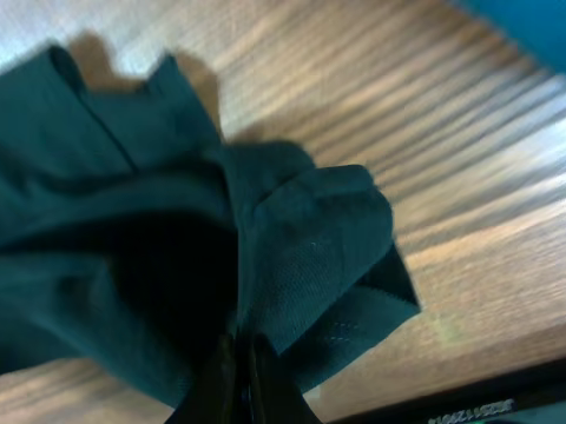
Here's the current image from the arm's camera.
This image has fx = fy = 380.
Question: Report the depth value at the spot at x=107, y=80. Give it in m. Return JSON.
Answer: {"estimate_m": 0.193}

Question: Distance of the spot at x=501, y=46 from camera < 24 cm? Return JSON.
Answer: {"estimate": true}

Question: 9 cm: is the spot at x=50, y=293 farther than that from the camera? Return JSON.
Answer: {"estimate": true}

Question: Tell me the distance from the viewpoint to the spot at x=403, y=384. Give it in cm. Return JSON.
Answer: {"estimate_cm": 24.4}

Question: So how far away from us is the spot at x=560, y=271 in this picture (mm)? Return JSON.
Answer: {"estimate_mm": 198}

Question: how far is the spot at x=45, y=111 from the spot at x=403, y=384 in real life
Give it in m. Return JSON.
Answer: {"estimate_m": 0.260}

